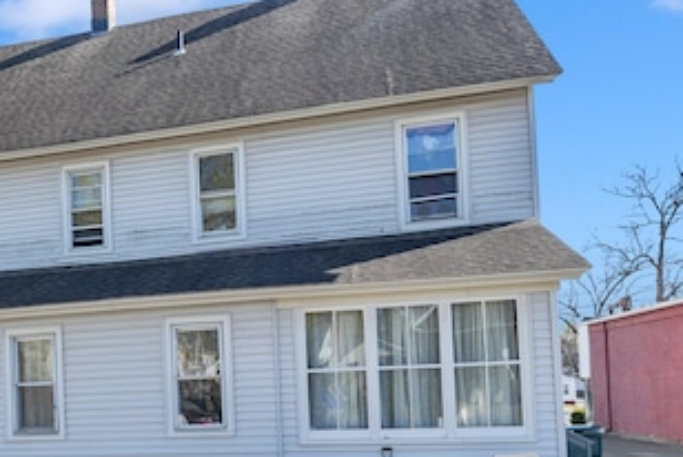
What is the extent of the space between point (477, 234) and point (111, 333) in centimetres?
515

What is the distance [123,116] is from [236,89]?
6.04 ft

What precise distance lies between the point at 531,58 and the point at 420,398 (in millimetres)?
4782

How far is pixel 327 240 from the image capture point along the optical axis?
11985mm

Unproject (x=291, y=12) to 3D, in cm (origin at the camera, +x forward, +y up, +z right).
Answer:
(1542, 390, -94)

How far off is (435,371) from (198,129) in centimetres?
493

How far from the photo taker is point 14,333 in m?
11.5

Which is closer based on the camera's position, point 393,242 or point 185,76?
point 393,242

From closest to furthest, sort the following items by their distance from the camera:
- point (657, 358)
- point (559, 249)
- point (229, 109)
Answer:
point (559, 249), point (229, 109), point (657, 358)

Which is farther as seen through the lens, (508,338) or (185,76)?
(185,76)

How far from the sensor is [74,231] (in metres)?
12.8

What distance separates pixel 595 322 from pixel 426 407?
22864 mm

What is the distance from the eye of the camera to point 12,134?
13.2 metres

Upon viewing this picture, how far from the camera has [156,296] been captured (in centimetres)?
1072

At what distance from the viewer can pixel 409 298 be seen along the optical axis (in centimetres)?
1074

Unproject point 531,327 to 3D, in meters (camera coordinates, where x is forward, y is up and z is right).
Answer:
(10.48, -1.20, 2.25)

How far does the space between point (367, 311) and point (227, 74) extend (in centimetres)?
502

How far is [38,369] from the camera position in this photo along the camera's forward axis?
11.5 metres

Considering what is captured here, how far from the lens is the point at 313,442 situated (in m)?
10.7

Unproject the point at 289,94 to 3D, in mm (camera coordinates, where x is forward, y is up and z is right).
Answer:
(12469, 1972, -793)

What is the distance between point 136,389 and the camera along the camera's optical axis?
1113 centimetres

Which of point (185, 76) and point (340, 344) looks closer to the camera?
point (340, 344)

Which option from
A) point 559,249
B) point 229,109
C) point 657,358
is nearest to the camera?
point 559,249
